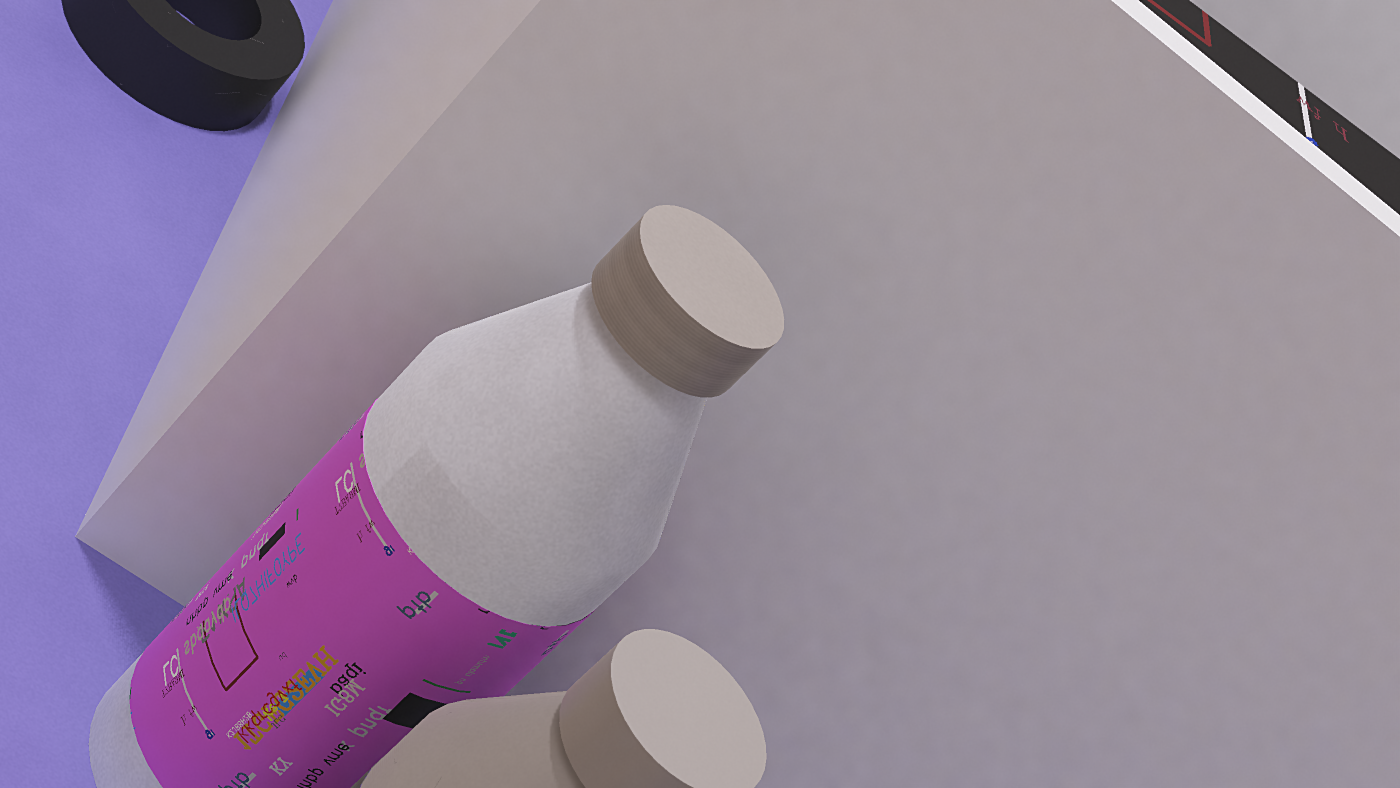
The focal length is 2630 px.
[request] What depth would a depth sensor at the camera report for the bottle at x=449, y=526?
[reply] 17.0 in.
[request] What depth would a depth sensor at the camera report for point x=1117, y=288?
[reply] 18.3 in.
[request] What depth would a depth sensor at the camera report for point x=529, y=685?
[reply] 21.0 in.
[request] What depth would a depth sensor at the camera report for point x=775, y=776?
[reply] 21.3 in.
